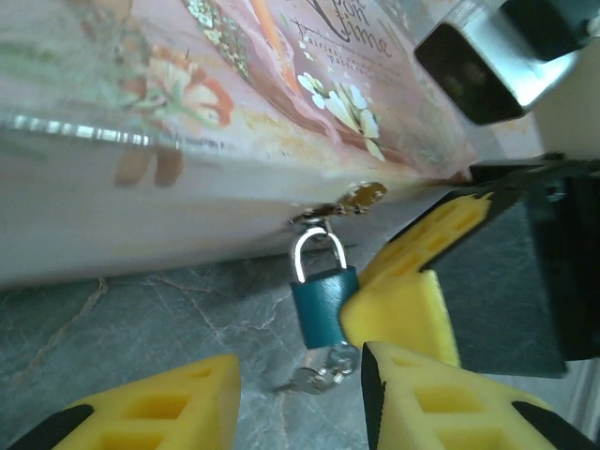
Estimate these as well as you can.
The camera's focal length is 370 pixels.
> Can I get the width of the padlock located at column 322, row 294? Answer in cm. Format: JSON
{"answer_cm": 2.4}
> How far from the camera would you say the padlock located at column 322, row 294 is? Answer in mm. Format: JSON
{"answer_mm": 128}
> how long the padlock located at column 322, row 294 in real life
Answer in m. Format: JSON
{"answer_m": 0.042}
